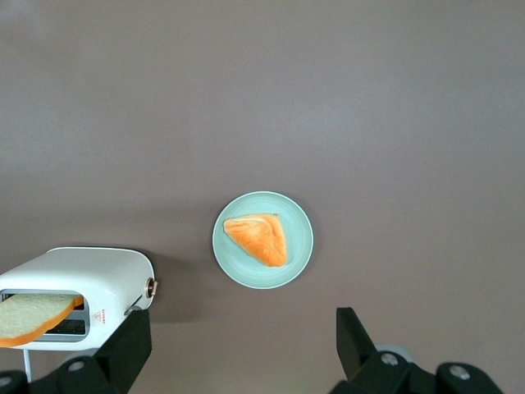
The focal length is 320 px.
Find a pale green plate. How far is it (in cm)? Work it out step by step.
Location: (299, 222)
Endpoints: (212, 240), (313, 240)
Size in the image = 313 - 212 = 101 px
Physical size ≈ 20.2 cm
Distance = focal length × physical size / size in the image = 320 × 20.2 / 101 = 64.0 cm
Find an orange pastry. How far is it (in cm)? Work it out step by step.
Location: (258, 238)
Endpoints: (251, 214), (259, 261)
Size in the image = √((259 - 251)² + (261 - 214)²) = 48 px
Physical size ≈ 9.4 cm
Distance = focal length × physical size / size in the image = 320 × 9.4 / 48 = 62.7 cm
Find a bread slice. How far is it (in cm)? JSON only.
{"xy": [33, 315], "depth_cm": 46.8}
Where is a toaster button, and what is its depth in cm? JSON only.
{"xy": [152, 287], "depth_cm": 62.0}
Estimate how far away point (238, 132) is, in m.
0.62
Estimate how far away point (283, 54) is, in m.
0.61
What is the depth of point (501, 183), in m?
0.64
